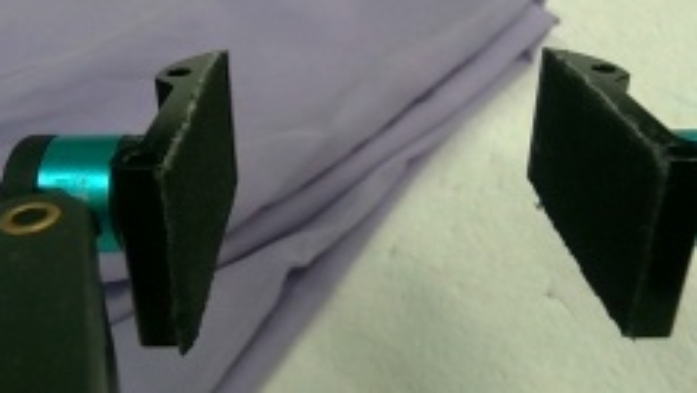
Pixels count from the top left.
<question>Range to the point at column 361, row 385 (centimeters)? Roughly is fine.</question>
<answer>approx. 15 cm</answer>
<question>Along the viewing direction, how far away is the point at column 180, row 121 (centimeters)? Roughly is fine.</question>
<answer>approx. 9 cm</answer>
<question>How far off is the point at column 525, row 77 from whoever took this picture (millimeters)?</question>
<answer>approx. 182 mm</answer>
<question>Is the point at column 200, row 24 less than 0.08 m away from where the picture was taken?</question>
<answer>no</answer>
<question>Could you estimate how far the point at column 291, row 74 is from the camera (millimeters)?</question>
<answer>approx. 168 mm</answer>
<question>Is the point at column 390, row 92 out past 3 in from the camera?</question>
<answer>yes</answer>
